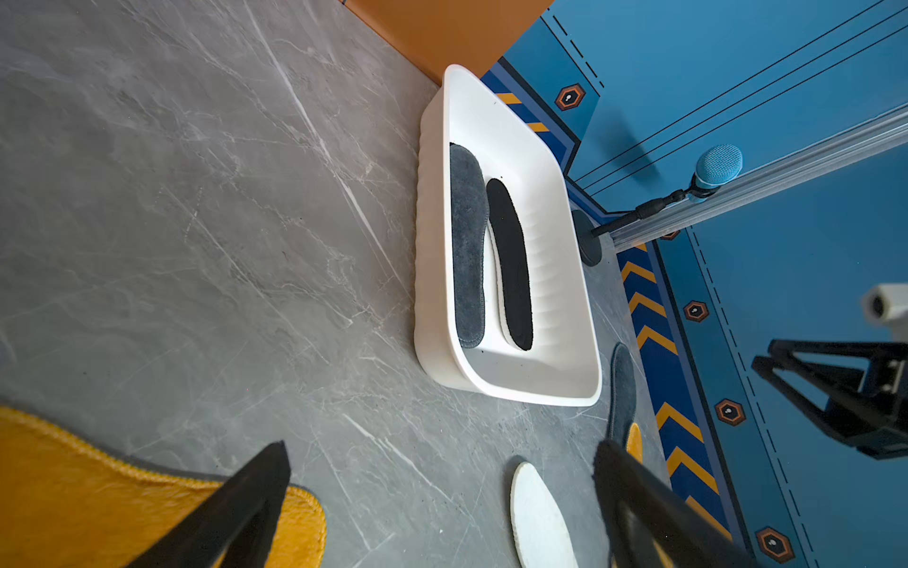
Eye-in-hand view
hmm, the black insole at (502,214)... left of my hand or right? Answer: right
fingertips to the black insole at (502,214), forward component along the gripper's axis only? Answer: 0.375 meters
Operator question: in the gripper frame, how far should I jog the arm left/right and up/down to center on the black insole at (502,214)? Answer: right: 0.083 meters; down: 0.037 meters
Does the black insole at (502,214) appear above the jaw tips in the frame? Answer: yes
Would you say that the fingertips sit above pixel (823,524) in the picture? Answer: yes
